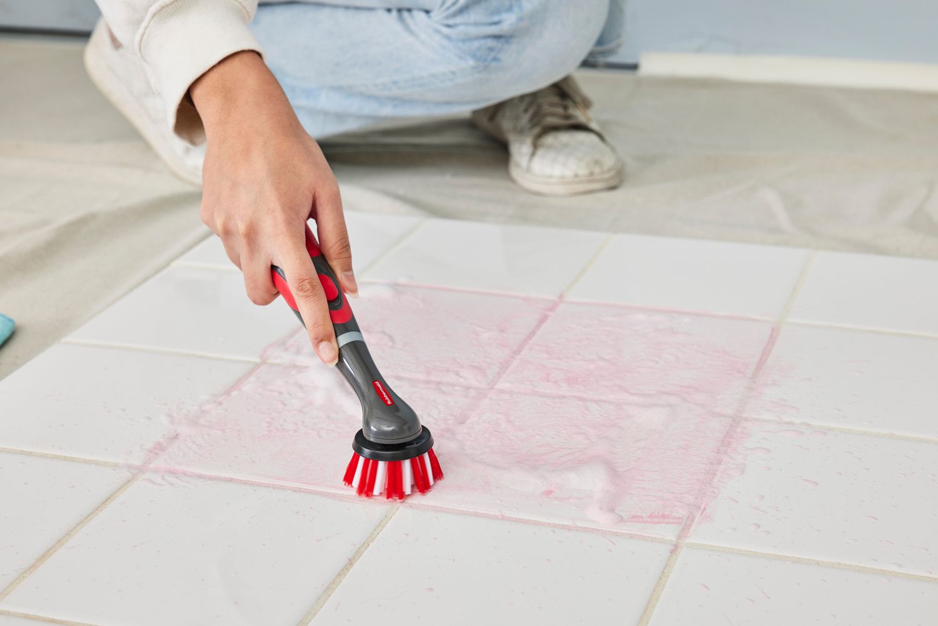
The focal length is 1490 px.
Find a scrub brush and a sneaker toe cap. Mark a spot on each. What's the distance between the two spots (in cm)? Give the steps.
Scrub brush: at (383, 409), depth ≈ 94.5 cm
Sneaker toe cap: at (572, 156), depth ≈ 149.6 cm
Difference across the image ≈ 27.0 cm
Depth difference = 149.6 − 94.5 = 55.1 cm
Total distance = √(difference across the image² + depth difference²) = √(27.0² + 55.1²) = 61.4 cm
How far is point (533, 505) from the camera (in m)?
0.96
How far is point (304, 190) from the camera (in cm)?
97.1
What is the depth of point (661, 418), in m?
1.04
